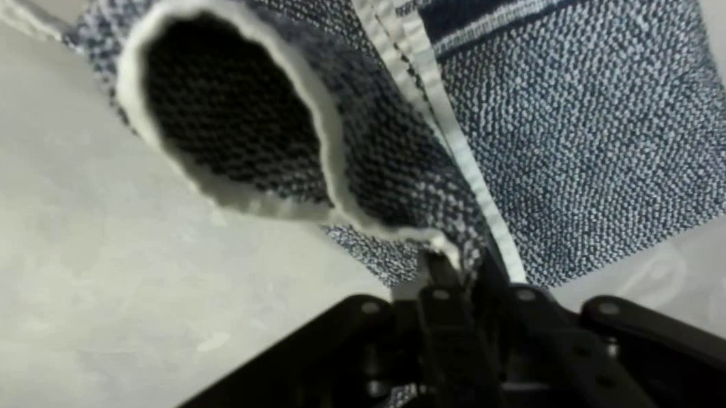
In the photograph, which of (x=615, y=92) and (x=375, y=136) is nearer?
(x=375, y=136)

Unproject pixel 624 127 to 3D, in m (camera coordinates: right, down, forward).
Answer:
(0.125, -0.037, 0.239)

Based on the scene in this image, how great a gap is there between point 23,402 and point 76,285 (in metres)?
0.12

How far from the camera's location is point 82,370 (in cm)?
31.3

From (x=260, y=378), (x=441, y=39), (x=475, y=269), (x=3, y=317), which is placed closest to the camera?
(x=260, y=378)

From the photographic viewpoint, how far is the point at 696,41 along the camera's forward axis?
225 millimetres

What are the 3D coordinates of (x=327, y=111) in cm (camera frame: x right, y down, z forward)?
(-1.0, -2.7, 14.7)

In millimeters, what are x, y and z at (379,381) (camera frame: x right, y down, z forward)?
(4, 43, 121)

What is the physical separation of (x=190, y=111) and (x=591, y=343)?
0.12m

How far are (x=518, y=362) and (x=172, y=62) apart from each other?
124 millimetres

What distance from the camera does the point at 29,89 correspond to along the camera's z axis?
0.22 metres

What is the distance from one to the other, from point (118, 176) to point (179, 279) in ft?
0.23

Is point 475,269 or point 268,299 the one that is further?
point 268,299

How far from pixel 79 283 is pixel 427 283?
0.738 ft

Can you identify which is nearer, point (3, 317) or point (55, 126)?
point (55, 126)

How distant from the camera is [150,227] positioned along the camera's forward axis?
10.33 inches

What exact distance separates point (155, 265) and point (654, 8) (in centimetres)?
27.2

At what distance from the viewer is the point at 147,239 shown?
26.6 centimetres

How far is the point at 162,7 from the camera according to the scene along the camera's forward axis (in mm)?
138

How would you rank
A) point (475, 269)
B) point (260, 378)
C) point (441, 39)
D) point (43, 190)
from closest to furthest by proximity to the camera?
point (260, 378) < point (475, 269) < point (441, 39) < point (43, 190)

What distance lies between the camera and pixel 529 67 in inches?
8.76

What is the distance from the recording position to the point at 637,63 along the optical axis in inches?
8.86

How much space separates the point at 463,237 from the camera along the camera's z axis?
6.38 inches
